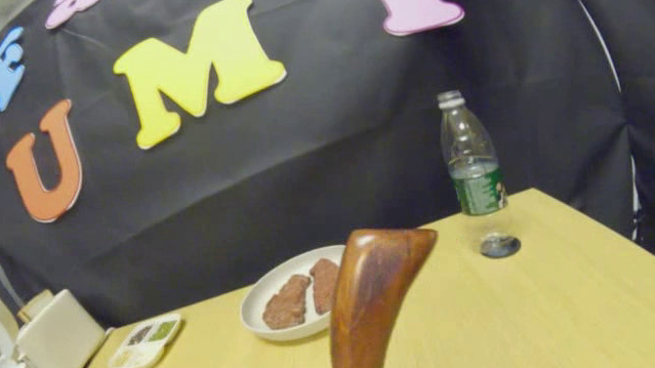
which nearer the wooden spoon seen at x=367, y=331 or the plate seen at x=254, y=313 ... The wooden spoon.
